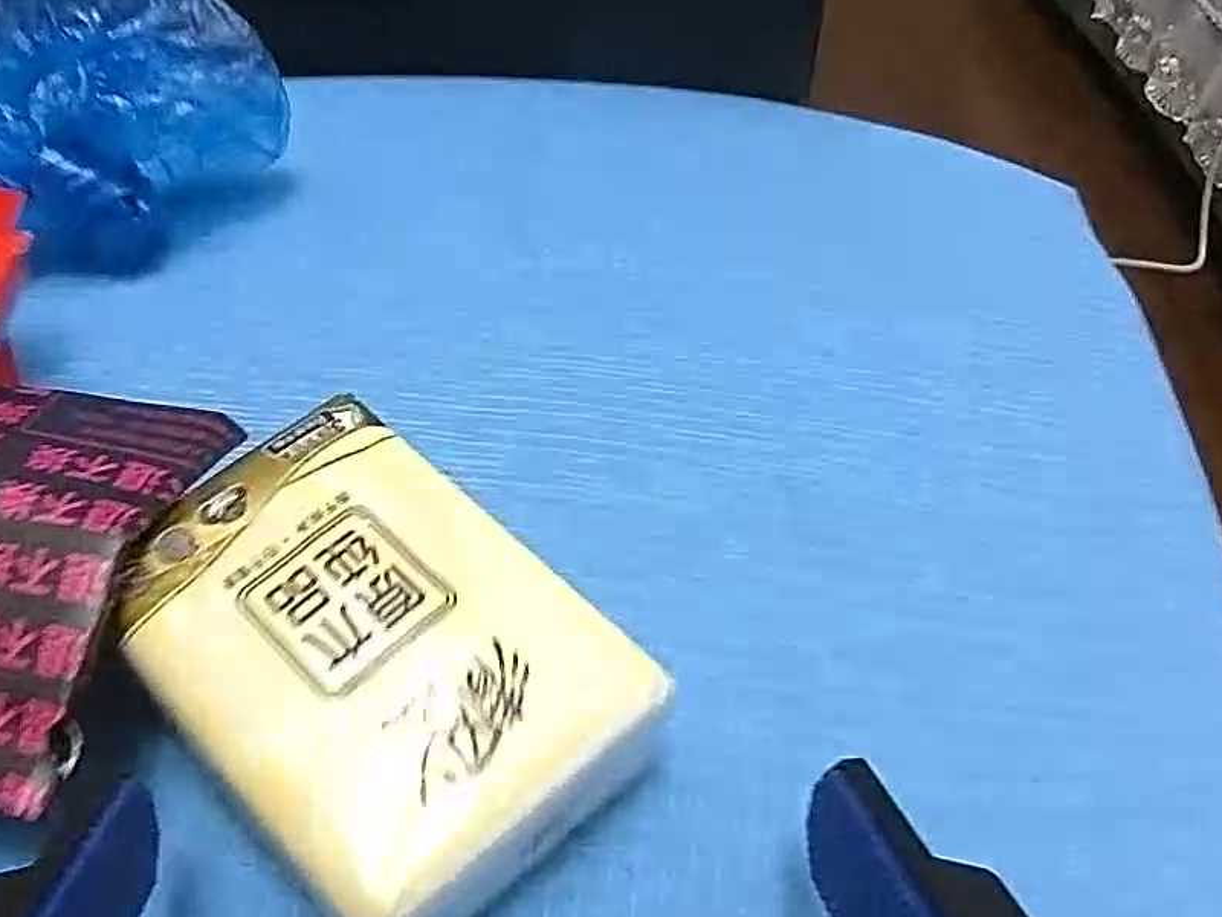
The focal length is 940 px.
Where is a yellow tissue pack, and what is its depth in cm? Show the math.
Position in the image: (399, 691)
Opposite edges: (229, 789), (521, 545)
Span in pixels = √((521 - 229)² + (789 - 545)²) = 381 px
Real span ≈ 5.0 cm
Depth = focal length · real span / span in pixels = 940 · 5.0 / 381 = 12.3 cm
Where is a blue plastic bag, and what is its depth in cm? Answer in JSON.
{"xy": [77, 77], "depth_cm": 18.7}
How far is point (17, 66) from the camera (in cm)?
18.2
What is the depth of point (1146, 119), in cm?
85.8
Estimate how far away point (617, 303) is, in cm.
19.8
